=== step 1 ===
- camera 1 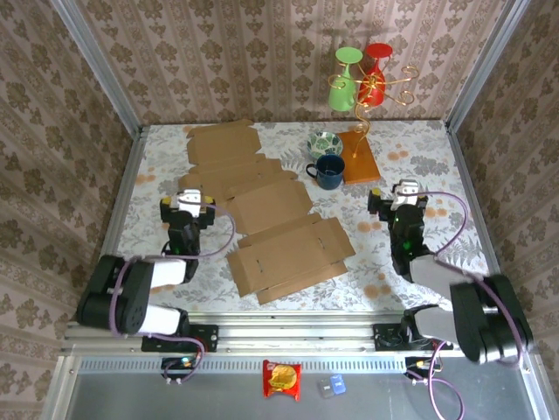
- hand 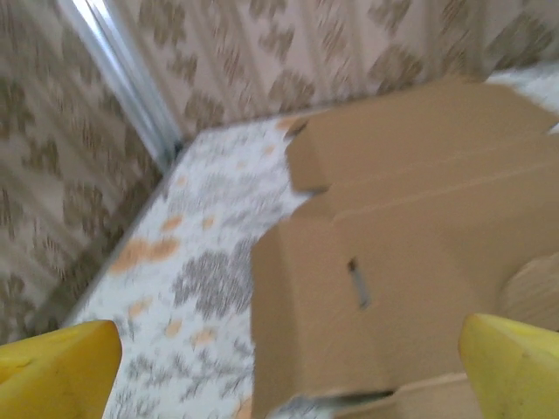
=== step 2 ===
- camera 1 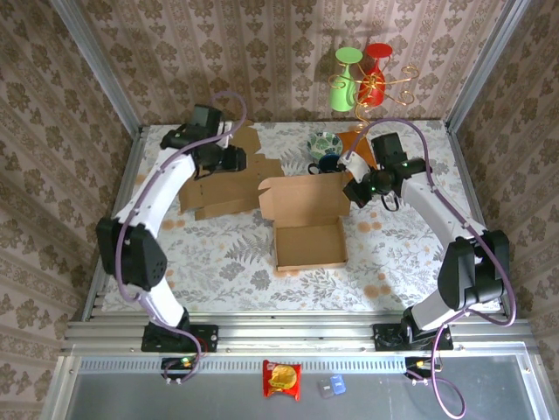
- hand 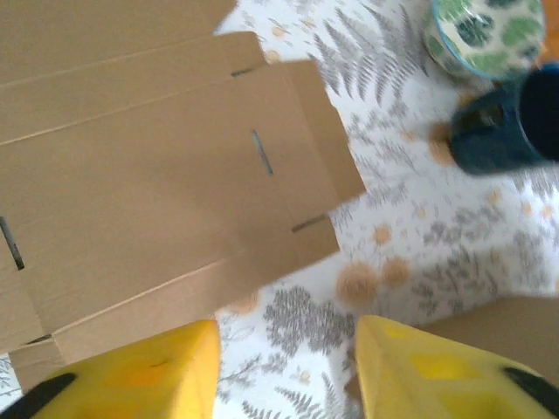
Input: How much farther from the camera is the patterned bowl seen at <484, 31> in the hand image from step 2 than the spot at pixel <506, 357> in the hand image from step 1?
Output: 27.5 centimeters
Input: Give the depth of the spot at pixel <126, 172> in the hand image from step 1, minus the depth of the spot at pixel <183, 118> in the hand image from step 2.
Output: 20.6 centimeters
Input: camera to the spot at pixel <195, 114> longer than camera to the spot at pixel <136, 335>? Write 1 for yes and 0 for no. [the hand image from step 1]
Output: 1
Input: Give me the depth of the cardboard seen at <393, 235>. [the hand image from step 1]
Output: roughly 24.8 centimeters
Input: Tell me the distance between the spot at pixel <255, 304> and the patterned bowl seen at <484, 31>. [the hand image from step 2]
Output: roughly 35.9 centimeters
